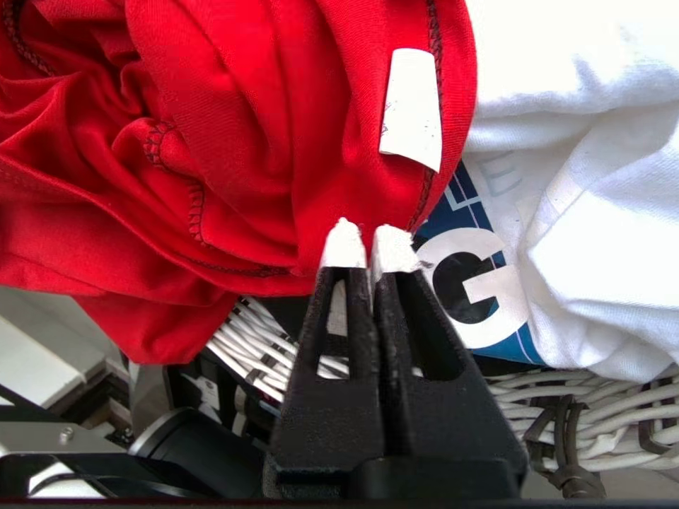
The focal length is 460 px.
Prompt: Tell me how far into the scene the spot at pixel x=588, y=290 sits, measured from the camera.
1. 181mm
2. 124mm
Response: 2

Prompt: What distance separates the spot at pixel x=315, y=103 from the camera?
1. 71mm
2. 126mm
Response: 2

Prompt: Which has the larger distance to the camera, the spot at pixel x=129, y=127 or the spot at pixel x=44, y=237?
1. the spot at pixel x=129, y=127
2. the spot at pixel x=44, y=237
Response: 2

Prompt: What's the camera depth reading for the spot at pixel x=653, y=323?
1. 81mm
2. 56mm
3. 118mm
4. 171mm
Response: 3

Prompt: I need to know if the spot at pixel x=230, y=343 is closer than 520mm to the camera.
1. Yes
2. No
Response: 1

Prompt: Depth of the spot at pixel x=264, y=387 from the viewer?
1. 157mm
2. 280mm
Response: 2

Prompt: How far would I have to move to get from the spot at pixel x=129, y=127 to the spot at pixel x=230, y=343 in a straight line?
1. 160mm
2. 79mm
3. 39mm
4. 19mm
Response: 1

